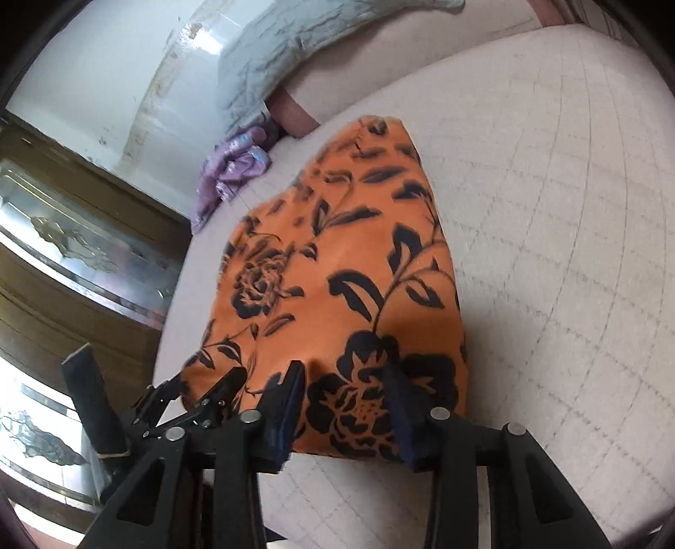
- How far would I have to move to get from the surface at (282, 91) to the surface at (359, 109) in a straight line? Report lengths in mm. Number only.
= 220
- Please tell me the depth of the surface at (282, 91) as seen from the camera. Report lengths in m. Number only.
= 0.459
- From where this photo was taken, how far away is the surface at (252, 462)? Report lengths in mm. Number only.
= 60
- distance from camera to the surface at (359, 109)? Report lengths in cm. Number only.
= 40.7
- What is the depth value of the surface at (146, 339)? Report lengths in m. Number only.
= 0.877
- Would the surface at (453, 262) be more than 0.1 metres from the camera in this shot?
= Yes
